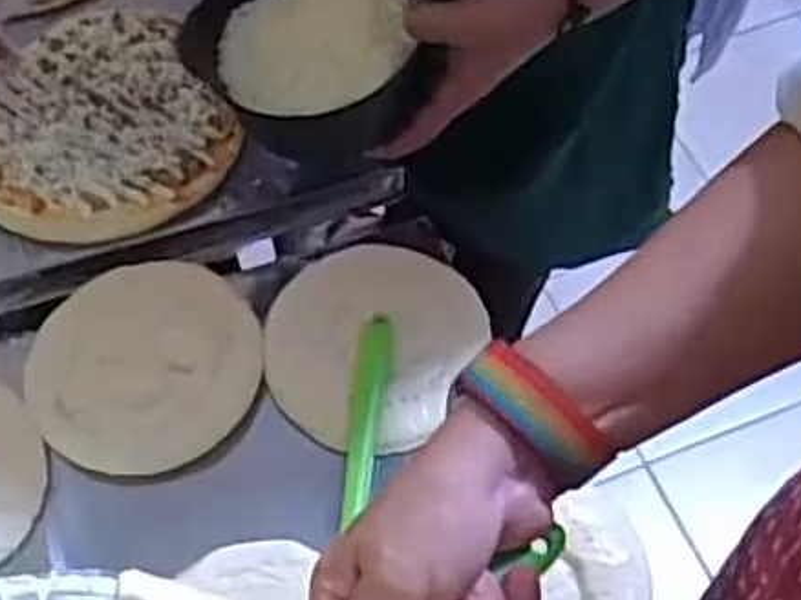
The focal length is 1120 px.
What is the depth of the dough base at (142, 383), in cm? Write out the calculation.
Edges: (23, 370), (262, 370)
Actual size ≈ 15.5 cm
Size in pixels = 262 - 23 = 239 px
Distance from the camera = focal length × actual size / size in pixels = 1120 × 15.5 / 239 = 72.6 cm
